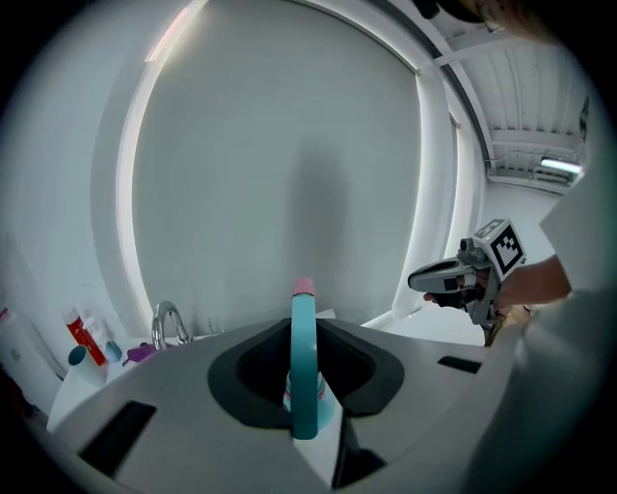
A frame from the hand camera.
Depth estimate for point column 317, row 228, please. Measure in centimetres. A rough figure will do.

~60 centimetres

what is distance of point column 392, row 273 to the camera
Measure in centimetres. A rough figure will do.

~95 centimetres

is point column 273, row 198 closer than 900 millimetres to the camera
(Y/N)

Y

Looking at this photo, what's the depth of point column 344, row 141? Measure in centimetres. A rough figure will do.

~54 centimetres

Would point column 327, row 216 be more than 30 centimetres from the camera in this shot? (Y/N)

Y

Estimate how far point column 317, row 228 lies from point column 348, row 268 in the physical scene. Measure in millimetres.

~291 millimetres

